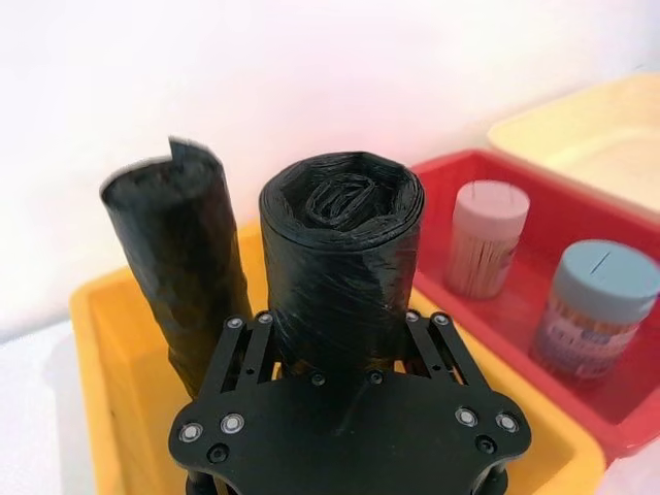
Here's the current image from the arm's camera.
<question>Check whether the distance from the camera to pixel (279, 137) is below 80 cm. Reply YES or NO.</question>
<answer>YES</answer>
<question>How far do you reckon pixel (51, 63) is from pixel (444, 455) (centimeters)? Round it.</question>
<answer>About 30 cm apart.</answer>
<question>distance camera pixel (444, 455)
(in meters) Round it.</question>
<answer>It's roughly 0.09 m from the lens.</answer>
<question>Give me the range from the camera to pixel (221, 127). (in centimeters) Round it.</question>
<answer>33 cm.</answer>
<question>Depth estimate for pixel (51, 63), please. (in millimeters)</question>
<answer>250 mm.</answer>
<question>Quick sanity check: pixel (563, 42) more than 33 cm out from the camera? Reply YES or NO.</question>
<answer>YES</answer>
